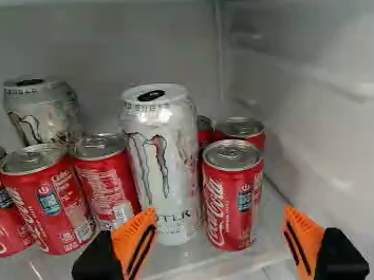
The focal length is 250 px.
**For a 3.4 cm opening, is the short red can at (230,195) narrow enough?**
no

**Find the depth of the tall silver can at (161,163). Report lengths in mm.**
approximately 214 mm

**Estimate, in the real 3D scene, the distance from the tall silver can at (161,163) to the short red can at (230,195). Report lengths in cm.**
approximately 6.6 cm

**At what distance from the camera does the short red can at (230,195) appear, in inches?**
approximately 8.6 in

